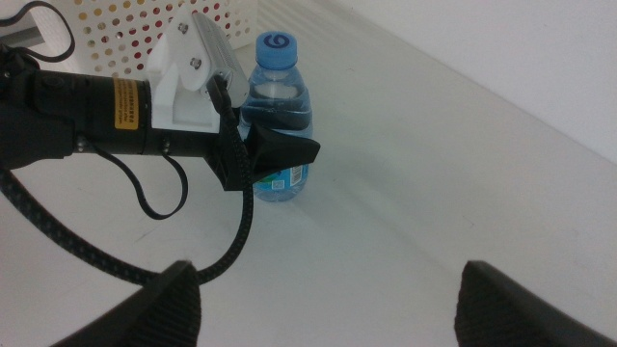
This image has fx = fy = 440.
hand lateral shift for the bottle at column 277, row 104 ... 0.032 m left
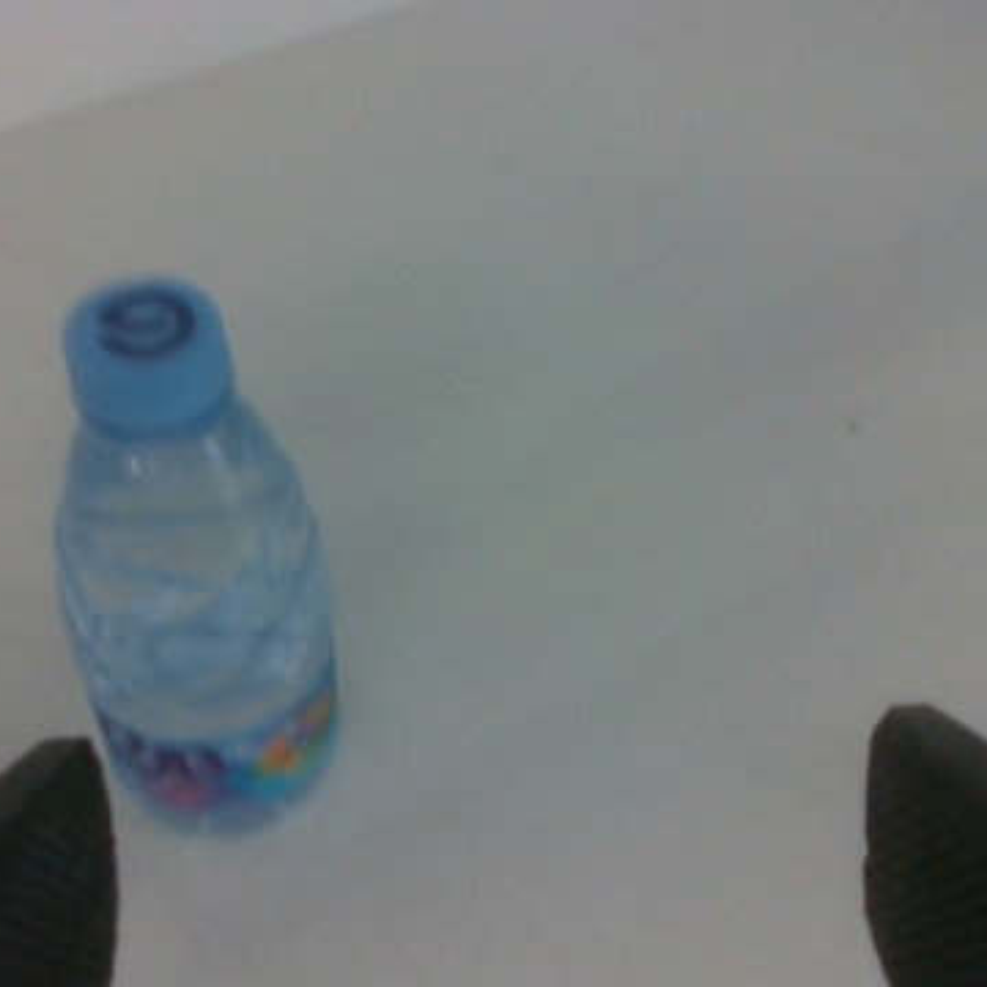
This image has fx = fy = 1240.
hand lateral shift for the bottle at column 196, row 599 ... 0.063 m left
